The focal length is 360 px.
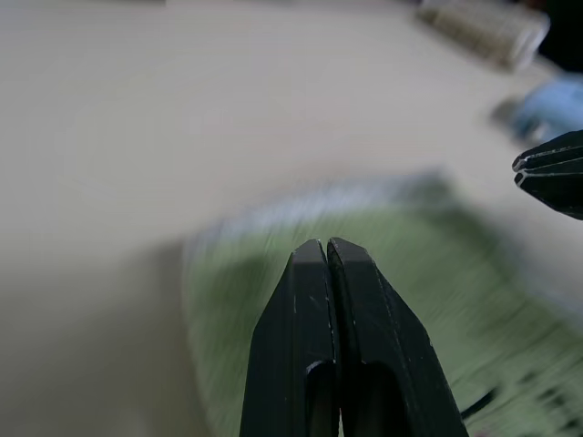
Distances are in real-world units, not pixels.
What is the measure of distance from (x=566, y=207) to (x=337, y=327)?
156mm

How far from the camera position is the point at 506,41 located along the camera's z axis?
50.7cm

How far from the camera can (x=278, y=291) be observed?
0.236ft

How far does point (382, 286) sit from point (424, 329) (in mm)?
11

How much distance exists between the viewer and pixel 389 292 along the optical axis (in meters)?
0.070

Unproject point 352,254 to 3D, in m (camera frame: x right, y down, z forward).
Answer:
(0.014, 0.008, 0.080)

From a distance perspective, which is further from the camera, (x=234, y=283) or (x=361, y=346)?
(x=234, y=283)

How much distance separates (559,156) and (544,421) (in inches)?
4.46

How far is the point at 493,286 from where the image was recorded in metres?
0.173

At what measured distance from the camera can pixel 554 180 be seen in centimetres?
16.3

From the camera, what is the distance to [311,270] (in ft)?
0.248

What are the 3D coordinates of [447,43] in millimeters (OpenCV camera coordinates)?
(248, -282, 566)

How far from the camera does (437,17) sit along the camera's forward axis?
56.6 cm

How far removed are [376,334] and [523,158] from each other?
158 millimetres

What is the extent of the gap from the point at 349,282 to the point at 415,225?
0.129 m

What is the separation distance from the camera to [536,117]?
35.9cm

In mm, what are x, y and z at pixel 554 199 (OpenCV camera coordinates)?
(123, -9, 167)

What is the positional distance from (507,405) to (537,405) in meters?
0.015

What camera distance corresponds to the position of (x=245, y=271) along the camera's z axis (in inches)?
5.08
